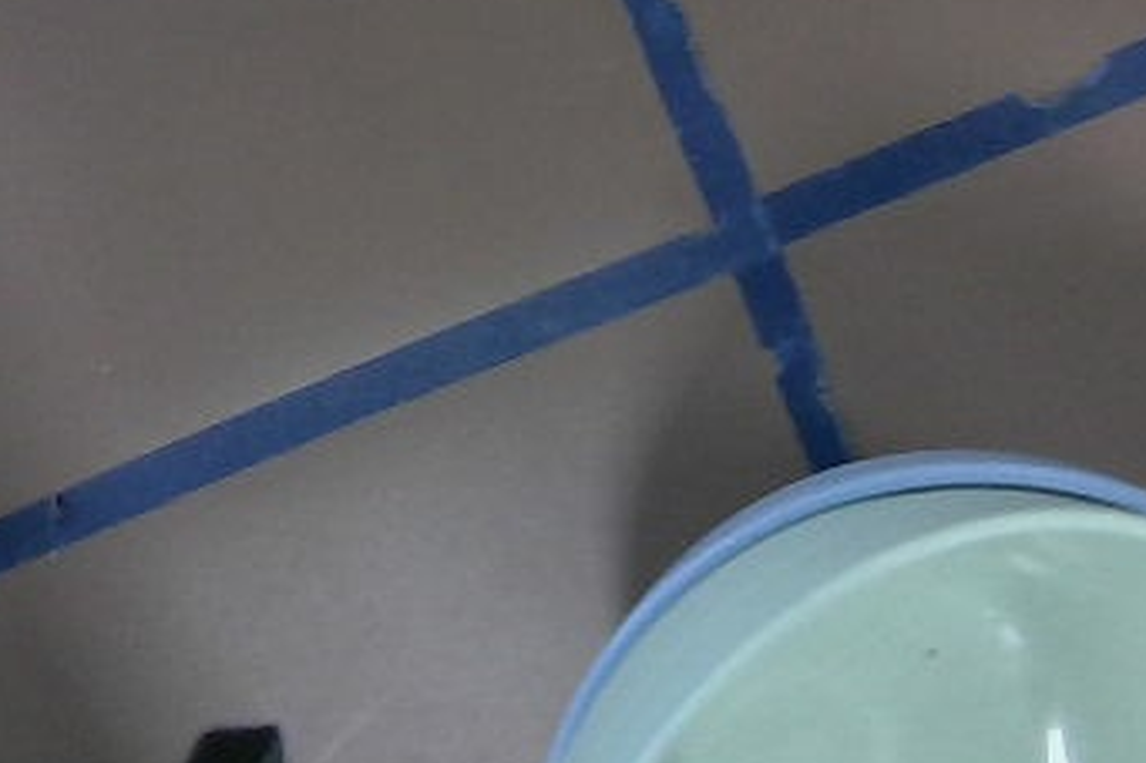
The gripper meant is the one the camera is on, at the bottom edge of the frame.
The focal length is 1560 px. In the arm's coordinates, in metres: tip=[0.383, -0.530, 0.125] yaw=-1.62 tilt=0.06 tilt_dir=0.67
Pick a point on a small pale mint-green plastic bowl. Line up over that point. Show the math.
Small pale mint-green plastic bowl: pixel (902, 744)
Spot straight below the gripper: (730, 459)
Error right in the picture ≈ 0.028 m
Error up in the picture ≈ -0.048 m
Picture right, in the arm's axes = (cos(yaw), sin(yaw)) = (cos(-1.62), sin(-1.62)) = (-0.049, -0.999)
Picture up, in the arm's axes = (-sin(yaw), cos(yaw)) = (0.999, -0.049)
Move = error right × picture right + error up × picture up = 0.028 × (-0.049, -0.999) + (-0.048) × (0.999, -0.049) = (-0.049, -0.026) m
New position = tip + move = (0.383, -0.530) + (-0.049, -0.026) = (0.334, -0.556) m
Length of the move = √((-0.049)² + (-0.026)²) = 0.055 m
Already lined up (within 0.02 m)? 0.055 ≥ 0.02, so no
